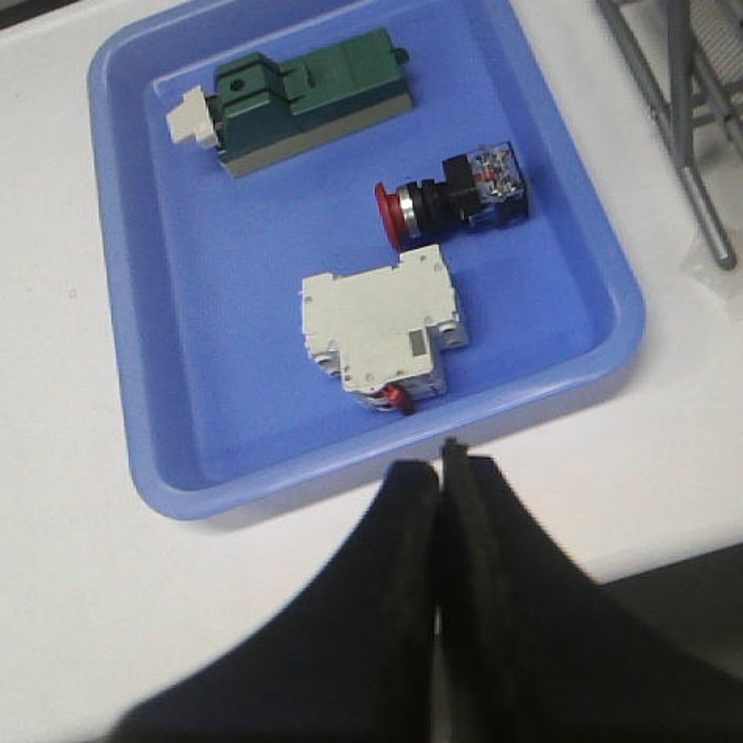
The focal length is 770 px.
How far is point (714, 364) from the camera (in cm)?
36.4
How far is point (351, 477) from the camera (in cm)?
38.0
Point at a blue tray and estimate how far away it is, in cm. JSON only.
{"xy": [235, 420], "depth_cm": 40.3}
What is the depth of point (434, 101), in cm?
45.7
